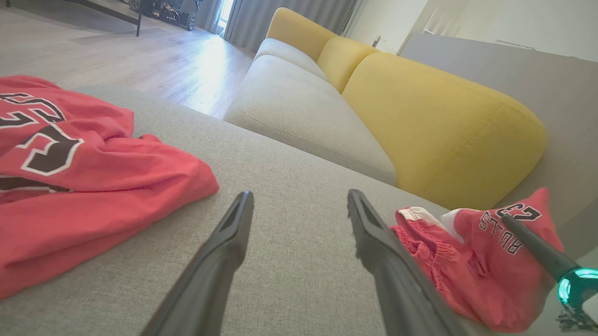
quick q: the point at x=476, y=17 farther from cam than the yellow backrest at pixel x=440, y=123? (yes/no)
yes
